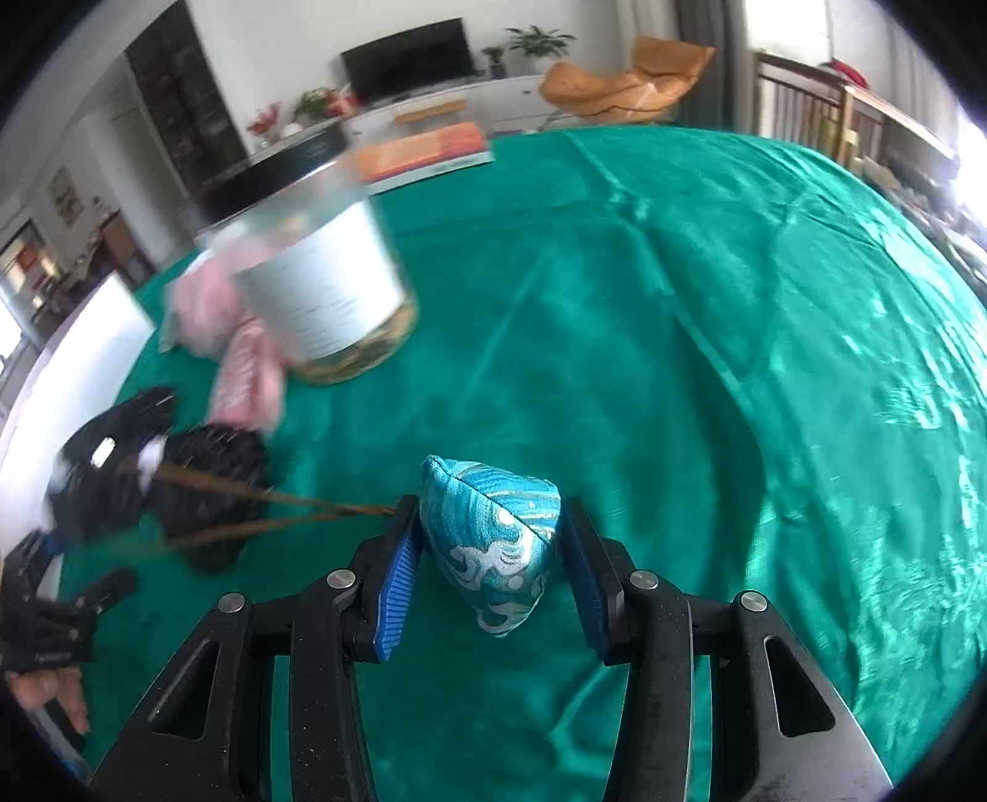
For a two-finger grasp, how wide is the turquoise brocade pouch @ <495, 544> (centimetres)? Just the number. 3.6
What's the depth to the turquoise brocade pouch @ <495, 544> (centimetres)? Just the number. 9.1
